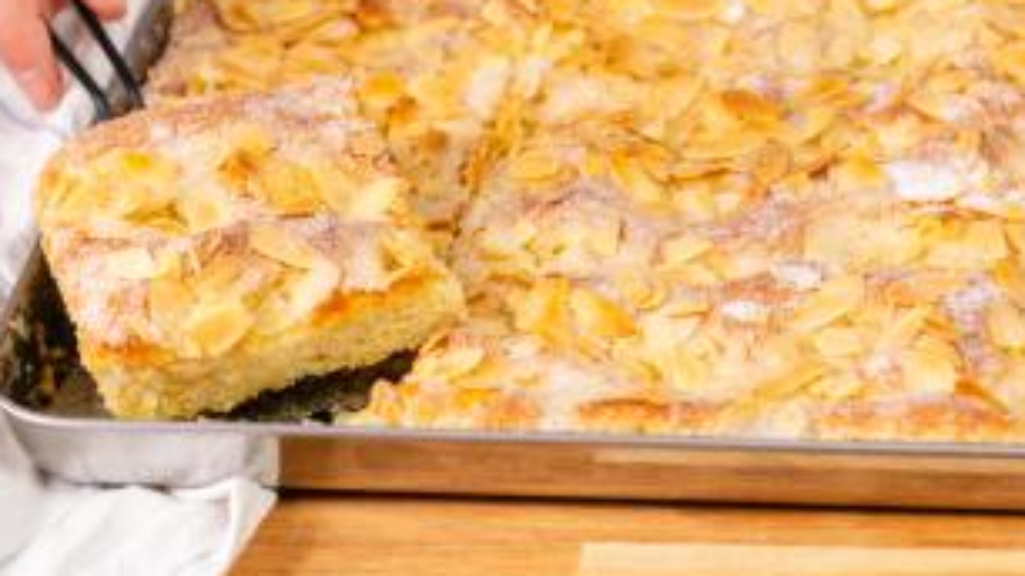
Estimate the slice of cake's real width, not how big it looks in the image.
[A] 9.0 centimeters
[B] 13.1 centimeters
A
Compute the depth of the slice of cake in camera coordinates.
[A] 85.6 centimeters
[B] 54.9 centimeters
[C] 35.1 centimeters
A
